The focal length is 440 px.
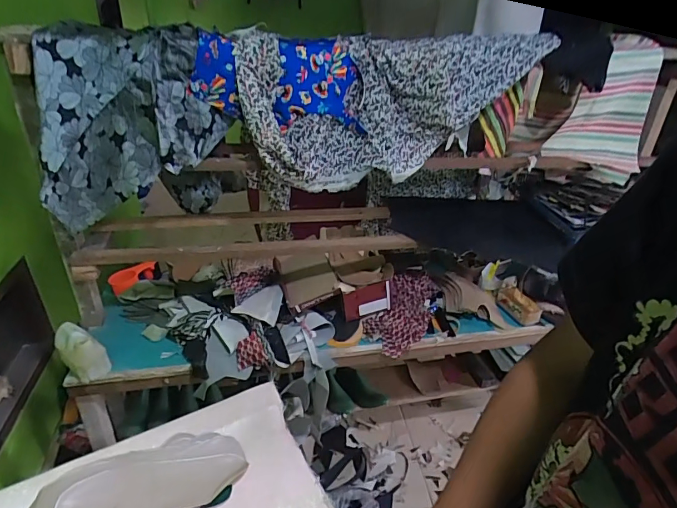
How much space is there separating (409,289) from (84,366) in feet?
2.647

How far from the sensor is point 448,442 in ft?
5.058

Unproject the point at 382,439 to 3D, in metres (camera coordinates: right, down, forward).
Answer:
(0.154, 0.657, 1.545)

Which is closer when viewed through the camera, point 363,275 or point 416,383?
point 363,275

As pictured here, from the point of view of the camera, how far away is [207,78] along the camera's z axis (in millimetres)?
824

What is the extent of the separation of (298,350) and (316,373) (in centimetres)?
7.9

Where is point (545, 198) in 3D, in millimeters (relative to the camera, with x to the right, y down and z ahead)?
(558, -151, 1178)

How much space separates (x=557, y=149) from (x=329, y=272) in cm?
66.1

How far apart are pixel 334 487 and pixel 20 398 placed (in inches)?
39.38

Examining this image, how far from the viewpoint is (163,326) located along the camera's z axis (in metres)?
1.072

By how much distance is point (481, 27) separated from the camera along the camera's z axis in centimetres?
165.8

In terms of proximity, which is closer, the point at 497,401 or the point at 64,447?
the point at 497,401

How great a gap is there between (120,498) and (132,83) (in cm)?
68.1

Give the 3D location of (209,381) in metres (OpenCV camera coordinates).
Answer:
(-0.302, 0.297, 1.020)

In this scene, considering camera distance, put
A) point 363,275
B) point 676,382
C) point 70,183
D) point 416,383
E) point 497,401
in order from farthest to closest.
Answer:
point 416,383
point 363,275
point 70,183
point 497,401
point 676,382

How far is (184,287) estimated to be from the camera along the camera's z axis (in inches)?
46.25

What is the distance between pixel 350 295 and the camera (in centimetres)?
112.5

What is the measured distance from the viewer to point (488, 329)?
1186 mm

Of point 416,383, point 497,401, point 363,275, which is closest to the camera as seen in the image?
point 497,401

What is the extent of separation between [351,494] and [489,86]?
109.5 cm

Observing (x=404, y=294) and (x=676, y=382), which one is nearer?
(x=676, y=382)

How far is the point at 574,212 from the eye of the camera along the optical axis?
111.5 cm

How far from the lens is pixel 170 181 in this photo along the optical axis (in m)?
1.069
